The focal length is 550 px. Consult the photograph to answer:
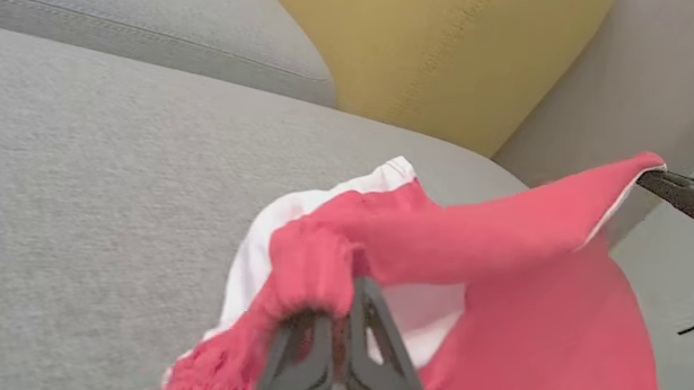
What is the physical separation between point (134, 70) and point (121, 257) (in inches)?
6.97

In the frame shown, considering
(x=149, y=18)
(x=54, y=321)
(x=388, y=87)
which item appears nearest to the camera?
(x=54, y=321)

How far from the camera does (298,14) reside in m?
0.835

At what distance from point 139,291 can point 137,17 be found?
383 mm

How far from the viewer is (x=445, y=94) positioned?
739mm

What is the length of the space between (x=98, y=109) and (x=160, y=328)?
5.40 inches

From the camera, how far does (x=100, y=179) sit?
22.2cm

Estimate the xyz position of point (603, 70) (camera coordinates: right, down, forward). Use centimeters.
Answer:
(39.0, -18.8, 86.1)

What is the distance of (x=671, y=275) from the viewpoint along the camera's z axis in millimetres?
998

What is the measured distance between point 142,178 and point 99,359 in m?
0.099

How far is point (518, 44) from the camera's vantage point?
0.738 meters

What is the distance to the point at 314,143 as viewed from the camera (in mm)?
378

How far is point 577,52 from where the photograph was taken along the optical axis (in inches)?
33.25

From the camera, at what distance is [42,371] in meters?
0.146

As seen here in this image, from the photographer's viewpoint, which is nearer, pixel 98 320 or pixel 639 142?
pixel 98 320

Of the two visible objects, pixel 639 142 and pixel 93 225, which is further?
pixel 639 142

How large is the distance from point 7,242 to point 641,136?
0.852m

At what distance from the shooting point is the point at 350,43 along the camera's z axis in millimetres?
765

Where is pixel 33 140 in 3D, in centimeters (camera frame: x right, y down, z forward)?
(-12.7, -2.2, 22.2)

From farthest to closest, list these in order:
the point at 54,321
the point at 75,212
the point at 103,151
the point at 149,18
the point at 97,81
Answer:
the point at 149,18 → the point at 97,81 → the point at 103,151 → the point at 75,212 → the point at 54,321

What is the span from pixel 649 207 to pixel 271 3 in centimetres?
75.0

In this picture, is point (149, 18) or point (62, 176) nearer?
point (62, 176)

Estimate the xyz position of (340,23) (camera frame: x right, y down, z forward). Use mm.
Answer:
(-9, -233, 778)
